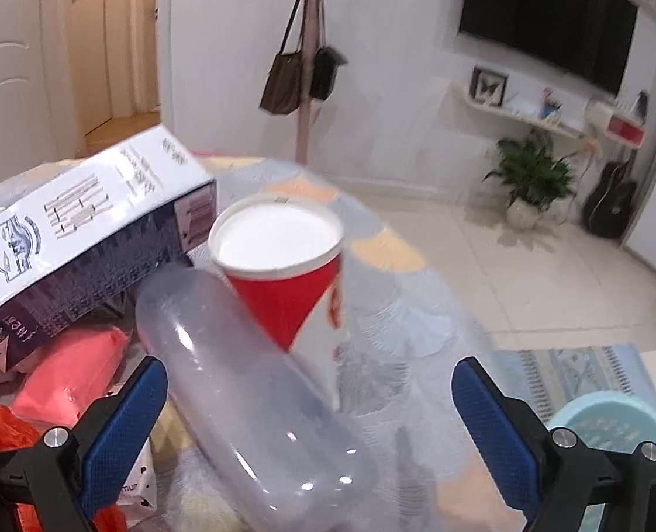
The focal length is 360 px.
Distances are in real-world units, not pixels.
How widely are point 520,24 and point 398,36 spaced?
59.8 cm

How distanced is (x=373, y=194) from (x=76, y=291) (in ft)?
5.876

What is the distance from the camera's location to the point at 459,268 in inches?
57.43

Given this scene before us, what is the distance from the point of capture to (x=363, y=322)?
0.646ft

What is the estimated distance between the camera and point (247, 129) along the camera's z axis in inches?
63.95

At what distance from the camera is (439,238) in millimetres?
1606

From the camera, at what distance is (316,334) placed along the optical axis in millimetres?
130

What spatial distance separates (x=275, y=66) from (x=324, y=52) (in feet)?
0.634

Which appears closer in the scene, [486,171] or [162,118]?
[162,118]

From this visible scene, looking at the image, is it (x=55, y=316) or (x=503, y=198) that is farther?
(x=503, y=198)

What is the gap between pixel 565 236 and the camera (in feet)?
5.952

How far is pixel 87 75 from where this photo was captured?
216.3 centimetres

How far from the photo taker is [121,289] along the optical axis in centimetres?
14.3

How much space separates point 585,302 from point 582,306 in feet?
0.181

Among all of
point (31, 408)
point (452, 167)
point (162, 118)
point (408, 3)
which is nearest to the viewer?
point (31, 408)

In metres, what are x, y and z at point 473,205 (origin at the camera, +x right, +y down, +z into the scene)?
(0.817, -0.338, 1.883)

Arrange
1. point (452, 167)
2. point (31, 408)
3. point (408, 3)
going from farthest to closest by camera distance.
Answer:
point (452, 167)
point (408, 3)
point (31, 408)

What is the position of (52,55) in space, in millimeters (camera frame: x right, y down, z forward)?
(-1572, -1226, 1349)

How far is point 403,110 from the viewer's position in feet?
5.167

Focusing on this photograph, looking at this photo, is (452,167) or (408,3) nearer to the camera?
(408,3)

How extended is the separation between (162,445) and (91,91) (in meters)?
3.263

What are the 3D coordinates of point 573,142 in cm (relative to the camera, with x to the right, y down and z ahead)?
(140.1, -69.4, 160.9)

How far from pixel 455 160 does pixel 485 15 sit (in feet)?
2.546
